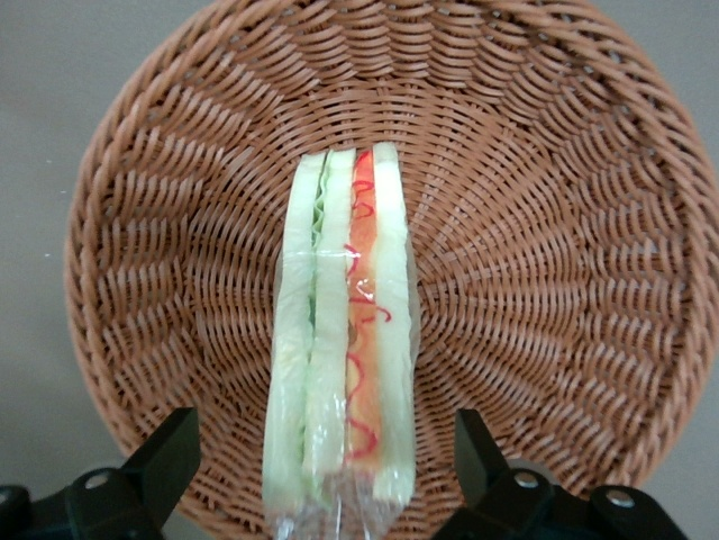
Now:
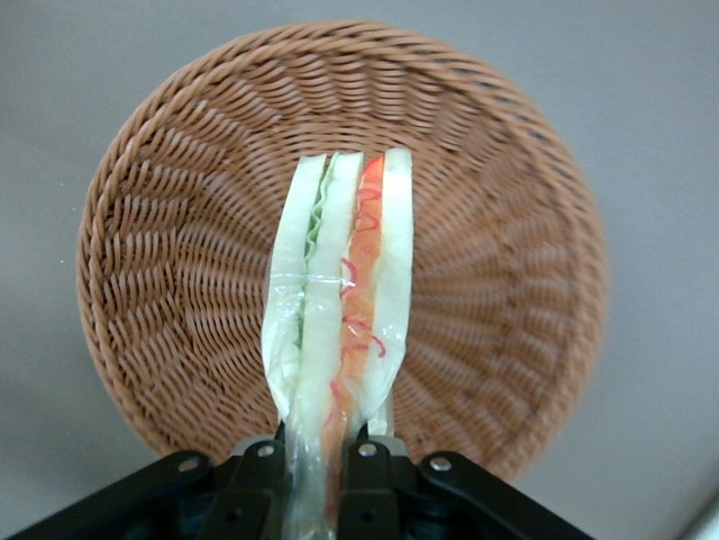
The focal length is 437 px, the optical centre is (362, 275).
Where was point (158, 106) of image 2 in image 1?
[175, 56]
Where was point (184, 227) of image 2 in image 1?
[198, 215]
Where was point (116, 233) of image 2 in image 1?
[116, 218]
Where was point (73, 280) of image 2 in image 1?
[61, 276]
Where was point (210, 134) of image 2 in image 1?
[235, 98]
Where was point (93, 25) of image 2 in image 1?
out of view
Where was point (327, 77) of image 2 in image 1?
[384, 28]
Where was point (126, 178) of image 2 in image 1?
[130, 148]
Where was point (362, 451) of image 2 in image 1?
on the gripper
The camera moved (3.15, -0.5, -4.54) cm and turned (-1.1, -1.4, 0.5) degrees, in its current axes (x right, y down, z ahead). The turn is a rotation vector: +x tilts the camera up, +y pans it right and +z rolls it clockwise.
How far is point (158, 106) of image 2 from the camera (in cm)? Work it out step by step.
Same point in image 1: (175, 56)
Lens distortion: small
Without the rotation = (175, 56) rotated by (1.1, 1.4, -0.5) degrees = (184, 49)
Shift in y = 49 - 106 = -57 px
Pixels from centre = 49 - 275 = -226 px
Depth = (focal length · move down - pixels from centre · move ahead) / shift = (437 · (-0.5) - (-226) · (-4.54)) / (-57) = (-218.5 - 1026.04) / (-57) = -1244.54 / (-57) = 21.8 cm
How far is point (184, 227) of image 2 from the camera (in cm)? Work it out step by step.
Same point in image 1: (198, 215)
Lens distortion: small
Without the rotation = (198, 215) rotated by (1.1, 1.4, -0.5) degrees = (209, 208)
Shift in x = 209 - 184 = 25 px
Pixels from centre = 209 - 362 = -153 px
Depth = (focal length · move right - pixels from centre · move ahead) / shift = (437 · 3.15 - (-153) · (-4.54)) / 25 = (1376.55 - 694.62) / 25 = 681.93 / 25 = 27.3 cm
